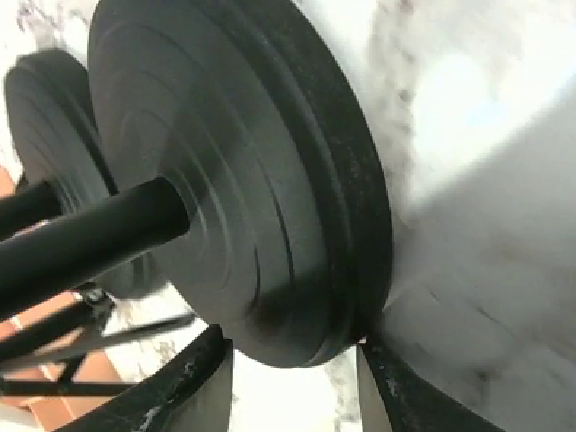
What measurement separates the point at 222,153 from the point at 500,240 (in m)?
0.06

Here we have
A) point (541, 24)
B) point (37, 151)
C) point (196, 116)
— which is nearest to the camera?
point (541, 24)

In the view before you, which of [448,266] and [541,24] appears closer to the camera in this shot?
[541,24]

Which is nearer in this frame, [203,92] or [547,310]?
[547,310]

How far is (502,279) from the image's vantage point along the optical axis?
0.345 feet

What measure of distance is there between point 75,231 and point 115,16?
2.12 inches

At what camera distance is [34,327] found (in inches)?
11.20

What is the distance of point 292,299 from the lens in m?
0.13

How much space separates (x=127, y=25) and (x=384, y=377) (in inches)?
4.00

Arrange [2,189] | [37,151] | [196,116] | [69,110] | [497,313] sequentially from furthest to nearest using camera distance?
[2,189] > [37,151] > [69,110] > [196,116] > [497,313]

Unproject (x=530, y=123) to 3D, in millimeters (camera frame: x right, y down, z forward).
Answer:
(38, -14, 89)

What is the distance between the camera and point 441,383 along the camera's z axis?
132mm

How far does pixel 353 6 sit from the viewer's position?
0.11 meters

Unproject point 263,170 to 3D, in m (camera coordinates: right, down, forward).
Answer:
(-0.005, -0.009, 0.121)

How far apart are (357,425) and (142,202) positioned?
0.308 feet

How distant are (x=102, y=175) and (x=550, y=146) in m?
0.17

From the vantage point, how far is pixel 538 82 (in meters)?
0.09

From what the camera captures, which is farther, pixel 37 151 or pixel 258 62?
pixel 37 151

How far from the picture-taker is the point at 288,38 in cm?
11.4

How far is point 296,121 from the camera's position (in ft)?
0.37

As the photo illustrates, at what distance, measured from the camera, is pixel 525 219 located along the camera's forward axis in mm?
96

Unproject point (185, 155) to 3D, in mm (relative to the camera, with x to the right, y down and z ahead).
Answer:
(-24, -14, 141)

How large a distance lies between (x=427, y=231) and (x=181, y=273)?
0.272ft
